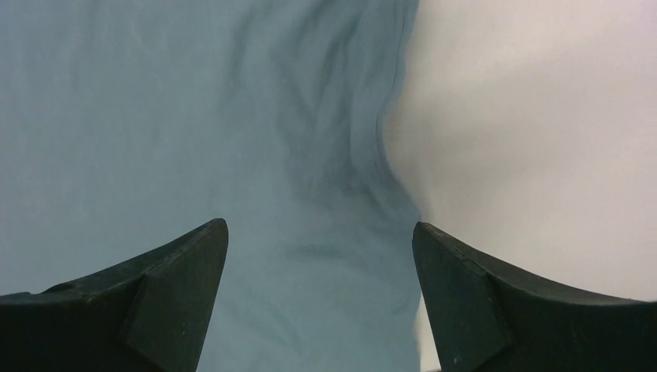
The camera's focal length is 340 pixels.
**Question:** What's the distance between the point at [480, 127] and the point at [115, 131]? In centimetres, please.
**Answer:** Roughly 26.9 centimetres in a straight line.

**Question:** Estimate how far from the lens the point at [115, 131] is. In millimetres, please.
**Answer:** The point at [115, 131] sits about 249 millimetres away.

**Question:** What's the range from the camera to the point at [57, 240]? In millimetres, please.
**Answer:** That's 266 millimetres.

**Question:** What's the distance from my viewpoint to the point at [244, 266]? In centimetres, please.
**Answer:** Roughly 26.8 centimetres from the viewpoint.

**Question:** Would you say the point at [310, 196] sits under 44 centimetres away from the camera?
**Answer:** yes

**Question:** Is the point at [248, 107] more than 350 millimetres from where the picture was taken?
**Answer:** no

